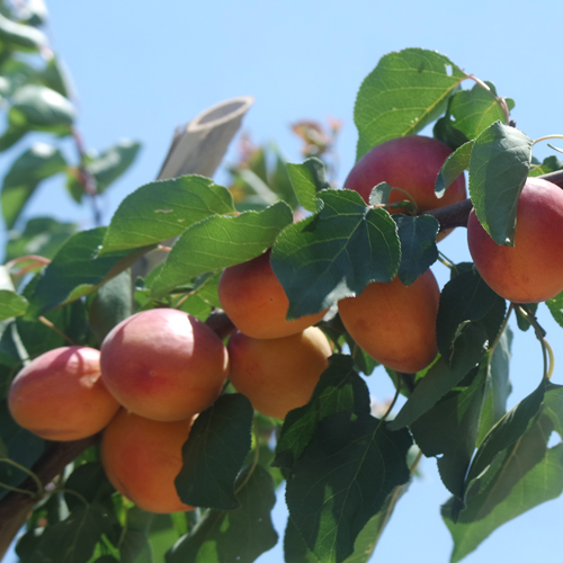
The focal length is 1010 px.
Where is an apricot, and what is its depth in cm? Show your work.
Pixel: (163, 364)
Edges: (101, 354), (226, 375)
Apparent span = √((226 - 101)² + (375 - 354)²) = 127 px
Physical span ≈ 5.2 cm
Distance = focal length · physical span / apparent span = 1010 · 5.2 / 127 = 41.4 cm
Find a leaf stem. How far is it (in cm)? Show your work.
Pixel: (494, 97)
Edges: (473, 74), (509, 122)
Apparent span = √((509 - 473)² + (122 - 74)²) = 60 px
Physical span ≈ 2.6 cm
Distance = focal length · physical span / apparent span = 1010 · 2.6 / 60 = 43.8 cm
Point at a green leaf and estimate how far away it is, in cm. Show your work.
Pixel: (221, 244)
Edges: (152, 287), (291, 209)
Apparent span = √((291 - 152)² + (287 - 209)²) = 159 px
Physical span ≈ 6.1 cm
Distance = focal length · physical span / apparent span = 1010 · 6.1 / 159 = 38.7 cm
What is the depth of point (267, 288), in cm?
39.3
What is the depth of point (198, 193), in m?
0.42
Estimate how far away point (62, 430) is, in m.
0.43
